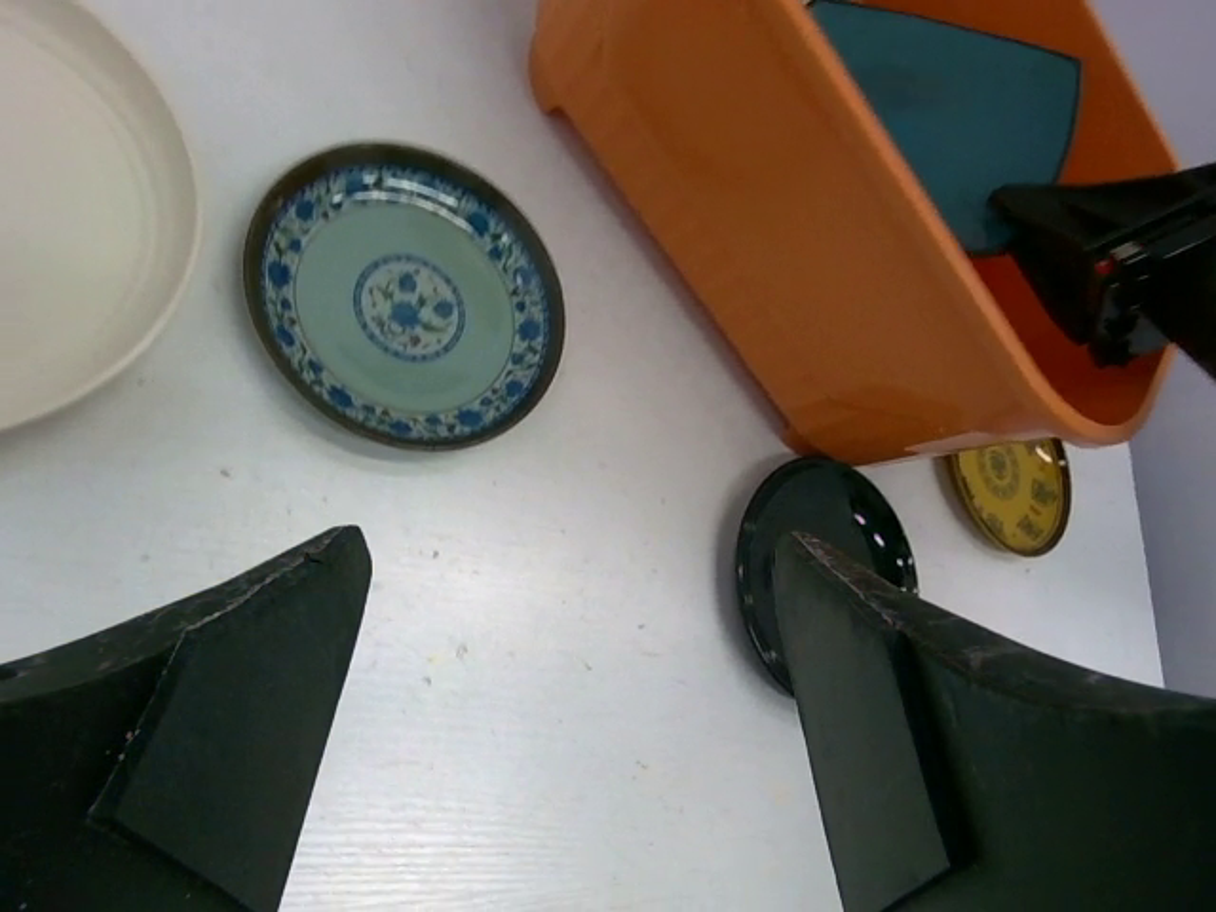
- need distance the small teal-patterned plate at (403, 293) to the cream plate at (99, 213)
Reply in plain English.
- Roughly 12.4 cm in a straight line.
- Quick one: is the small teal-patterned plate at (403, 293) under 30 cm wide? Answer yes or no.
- Yes
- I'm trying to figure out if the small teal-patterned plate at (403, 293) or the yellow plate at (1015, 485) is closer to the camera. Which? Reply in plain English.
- The small teal-patterned plate, it seems.
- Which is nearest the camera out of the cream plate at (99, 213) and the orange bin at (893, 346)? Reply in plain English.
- Going with the cream plate.
